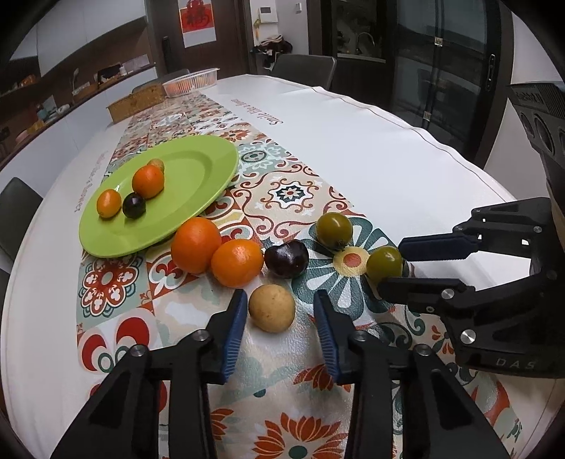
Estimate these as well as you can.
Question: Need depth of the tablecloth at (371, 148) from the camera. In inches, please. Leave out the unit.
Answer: 10.4

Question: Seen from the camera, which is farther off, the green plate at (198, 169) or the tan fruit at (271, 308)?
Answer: green plate

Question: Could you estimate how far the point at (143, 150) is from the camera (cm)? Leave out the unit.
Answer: 33.4

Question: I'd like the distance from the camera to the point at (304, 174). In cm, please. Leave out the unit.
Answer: 22.7

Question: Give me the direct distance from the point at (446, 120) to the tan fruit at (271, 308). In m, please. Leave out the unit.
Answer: 1.366

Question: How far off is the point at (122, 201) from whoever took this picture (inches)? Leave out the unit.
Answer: 8.5

